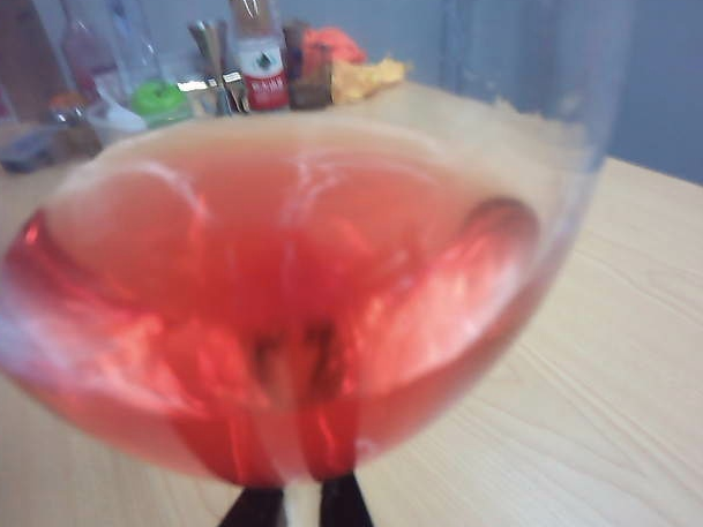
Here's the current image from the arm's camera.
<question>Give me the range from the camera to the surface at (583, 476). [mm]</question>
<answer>294 mm</answer>
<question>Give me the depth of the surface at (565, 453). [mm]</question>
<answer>308 mm</answer>
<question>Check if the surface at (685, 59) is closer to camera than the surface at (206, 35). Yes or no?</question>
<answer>yes</answer>
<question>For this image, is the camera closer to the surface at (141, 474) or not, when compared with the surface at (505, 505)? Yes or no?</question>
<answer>no</answer>
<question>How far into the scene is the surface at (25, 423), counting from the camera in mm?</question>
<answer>387 mm</answer>
